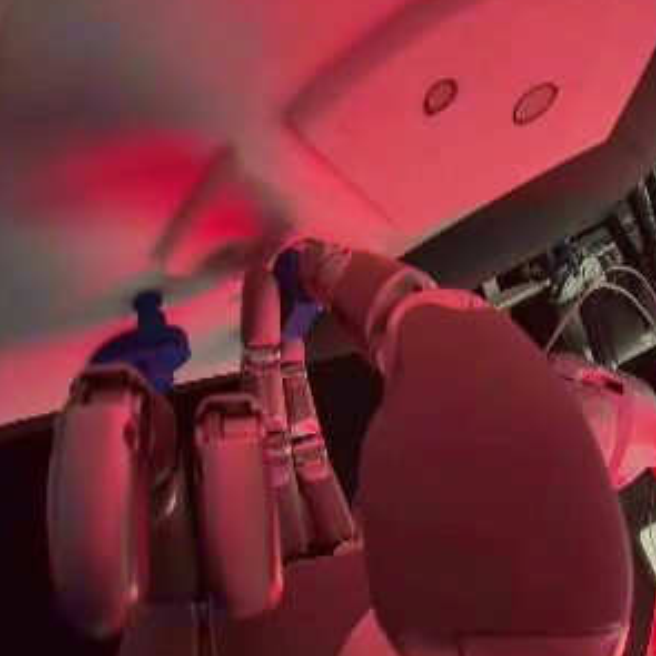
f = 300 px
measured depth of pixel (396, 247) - 20.0 cm
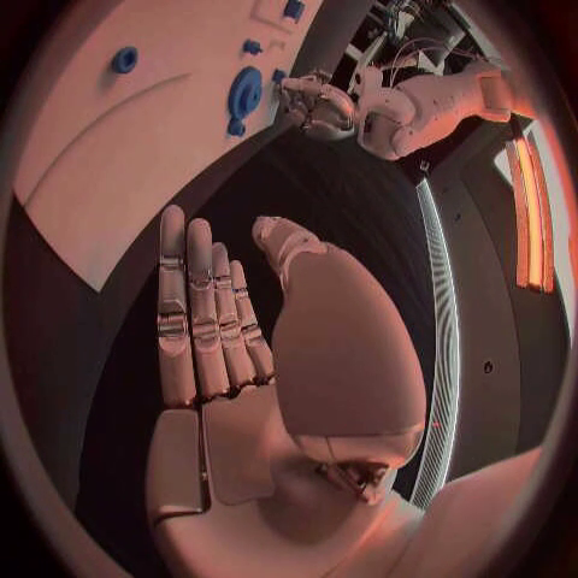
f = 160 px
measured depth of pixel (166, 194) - 14.5 cm
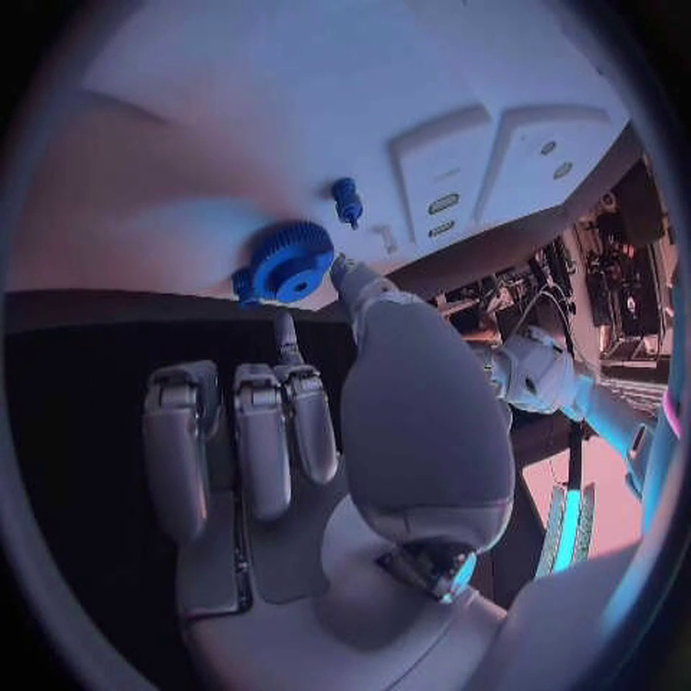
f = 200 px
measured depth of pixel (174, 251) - 7.9 cm
